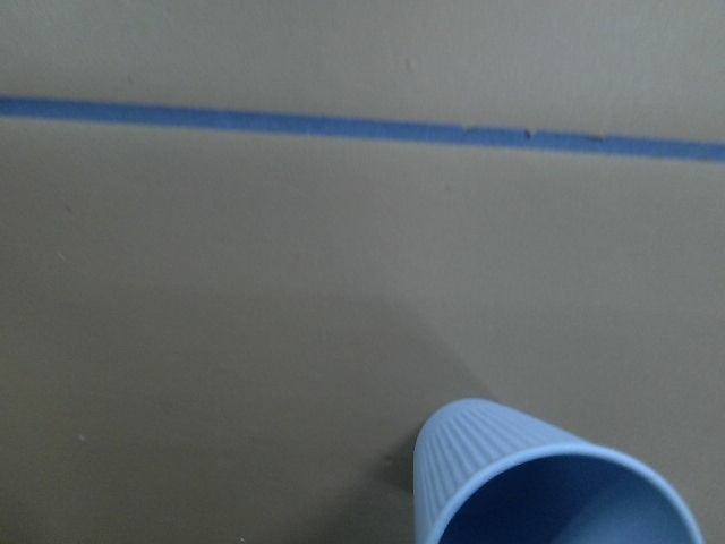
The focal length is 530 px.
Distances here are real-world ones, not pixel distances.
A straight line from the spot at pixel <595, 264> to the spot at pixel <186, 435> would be 21.2 centimetres long.
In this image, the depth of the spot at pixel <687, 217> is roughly 25.9 centimetres.
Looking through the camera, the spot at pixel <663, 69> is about 25.9 centimetres away.
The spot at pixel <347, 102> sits 25.3 centimetres from the camera.
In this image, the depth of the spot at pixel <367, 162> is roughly 25.3 centimetres.
